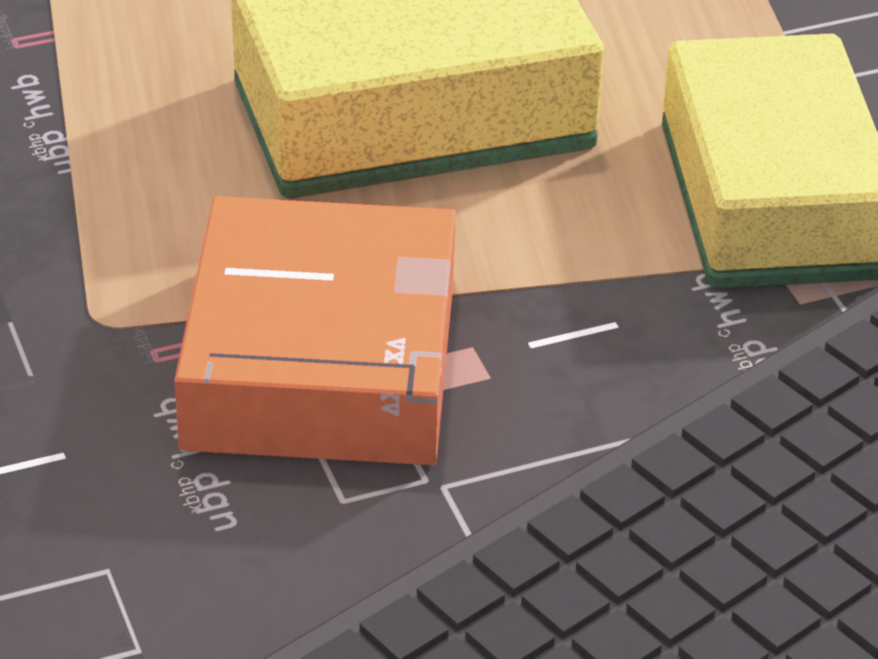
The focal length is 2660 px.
**Question:** Depth reading at the box at (x=317, y=331) in mm?
**Answer:** Around 740 millimetres.

**Question:** What's the distance from my viewpoint to the sponge at (x=412, y=86) in mm?
**Answer:** About 814 millimetres.

**Question:** How far away from the viewer does the surface at (x=612, y=556) sit in mm?
**Answer:** About 692 millimetres from the camera.

**Question:** In this picture, how far from the camera is the surface at (x=129, y=610) in mm?
**Answer:** The surface at (x=129, y=610) sits about 697 millimetres away.

**Question:** Could you tell me how far apart the box at (x=317, y=331) and the sponge at (x=412, y=86) really are in mm?
**Answer:** I get 108 millimetres.

**Question:** Is the surface at (x=627, y=586) less than 2000 millimetres from the camera?
**Answer:** yes

**Question:** Depth to the surface at (x=426, y=175), please. Give it in mm.
**Answer:** 838 millimetres.

**Question:** What distance is the surface at (x=409, y=342) from the camera at in mm?
**Answer:** 737 millimetres, roughly.

